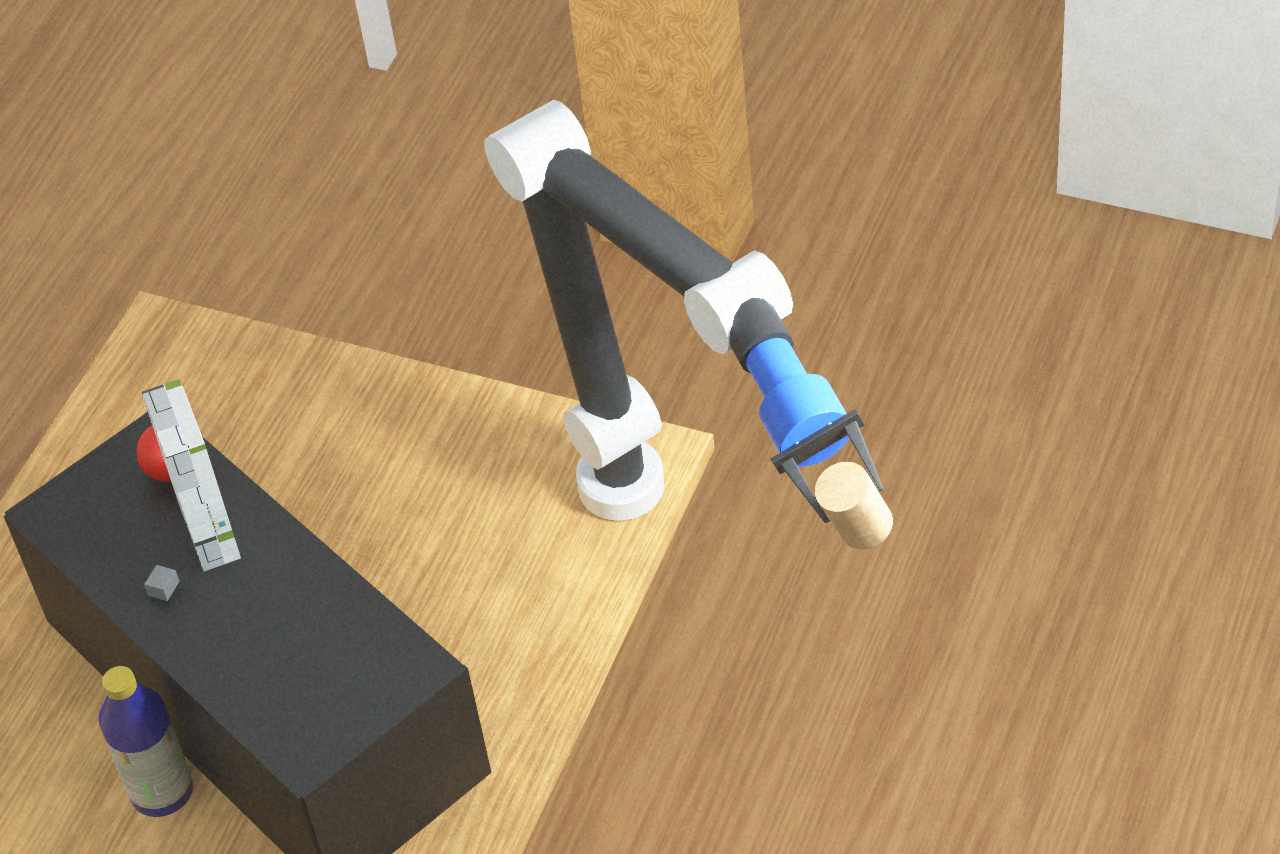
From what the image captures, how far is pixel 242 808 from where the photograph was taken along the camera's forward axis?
2747mm

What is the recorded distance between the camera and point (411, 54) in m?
4.479

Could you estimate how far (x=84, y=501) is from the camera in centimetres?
279.6

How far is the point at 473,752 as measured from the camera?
8.915 ft

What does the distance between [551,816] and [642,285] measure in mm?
914

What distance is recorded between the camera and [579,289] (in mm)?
2752

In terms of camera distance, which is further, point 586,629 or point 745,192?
point 745,192

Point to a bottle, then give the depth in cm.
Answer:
(143, 745), 266.9 cm

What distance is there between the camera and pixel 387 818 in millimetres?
2671

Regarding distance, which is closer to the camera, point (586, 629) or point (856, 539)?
point (856, 539)

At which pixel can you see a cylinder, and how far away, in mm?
(853, 505), 2426 mm

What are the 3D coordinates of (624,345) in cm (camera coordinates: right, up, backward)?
(-2.2, 11.8, -404.1)

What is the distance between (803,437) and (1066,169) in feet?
5.640

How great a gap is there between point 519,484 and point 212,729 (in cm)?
49.9

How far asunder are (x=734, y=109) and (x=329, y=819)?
163.3 centimetres

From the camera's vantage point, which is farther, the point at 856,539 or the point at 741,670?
the point at 741,670

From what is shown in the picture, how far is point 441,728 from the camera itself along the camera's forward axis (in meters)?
2.651

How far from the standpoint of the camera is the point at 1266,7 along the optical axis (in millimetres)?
3746

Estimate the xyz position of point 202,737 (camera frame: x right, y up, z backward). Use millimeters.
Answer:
(-422, -299, -2698)
